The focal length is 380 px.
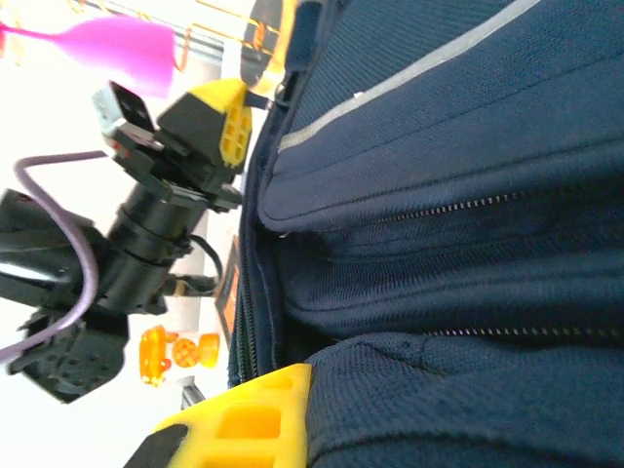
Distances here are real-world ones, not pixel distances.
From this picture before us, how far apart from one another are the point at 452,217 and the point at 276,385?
0.213 ft

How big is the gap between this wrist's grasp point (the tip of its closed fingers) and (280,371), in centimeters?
1.3

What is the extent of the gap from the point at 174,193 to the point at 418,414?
22.8 centimetres

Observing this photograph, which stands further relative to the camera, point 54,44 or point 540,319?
point 54,44

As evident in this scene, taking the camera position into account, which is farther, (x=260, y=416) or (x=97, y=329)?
(x=97, y=329)

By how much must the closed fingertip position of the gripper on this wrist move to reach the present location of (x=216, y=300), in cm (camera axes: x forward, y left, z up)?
(54.4, 15.8, -6.9)

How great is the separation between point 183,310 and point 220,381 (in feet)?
0.731

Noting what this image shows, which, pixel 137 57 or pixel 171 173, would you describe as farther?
pixel 137 57

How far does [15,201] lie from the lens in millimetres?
251

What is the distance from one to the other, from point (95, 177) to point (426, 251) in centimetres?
75.1

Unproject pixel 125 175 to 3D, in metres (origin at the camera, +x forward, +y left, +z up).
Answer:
(0.740, 0.362, 0.121)

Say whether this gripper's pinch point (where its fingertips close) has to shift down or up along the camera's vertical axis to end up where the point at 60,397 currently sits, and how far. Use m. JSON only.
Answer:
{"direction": "down", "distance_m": 0.091}

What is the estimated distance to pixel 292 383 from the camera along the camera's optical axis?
3.13 inches

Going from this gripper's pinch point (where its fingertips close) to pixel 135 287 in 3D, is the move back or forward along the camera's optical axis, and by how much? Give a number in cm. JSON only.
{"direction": "forward", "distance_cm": 20.3}

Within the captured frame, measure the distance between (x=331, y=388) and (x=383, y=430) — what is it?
18 millimetres

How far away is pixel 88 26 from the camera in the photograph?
1.297 ft

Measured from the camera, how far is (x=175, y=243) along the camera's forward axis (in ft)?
0.982

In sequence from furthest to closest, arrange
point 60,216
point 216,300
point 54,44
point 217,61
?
point 217,61 → point 216,300 → point 54,44 → point 60,216

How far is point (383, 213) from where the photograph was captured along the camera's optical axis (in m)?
0.119

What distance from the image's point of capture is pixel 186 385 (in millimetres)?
813

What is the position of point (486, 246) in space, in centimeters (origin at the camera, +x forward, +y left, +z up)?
(10.2, -4.7, -0.2)

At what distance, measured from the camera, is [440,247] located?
0.368ft

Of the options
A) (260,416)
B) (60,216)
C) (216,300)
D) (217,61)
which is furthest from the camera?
(217,61)

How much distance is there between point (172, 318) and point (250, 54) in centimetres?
52.6

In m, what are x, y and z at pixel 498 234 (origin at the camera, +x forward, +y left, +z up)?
(0.100, -0.049, 0.001)

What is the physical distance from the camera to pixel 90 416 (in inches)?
28.20

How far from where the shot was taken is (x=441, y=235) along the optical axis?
11.1 cm
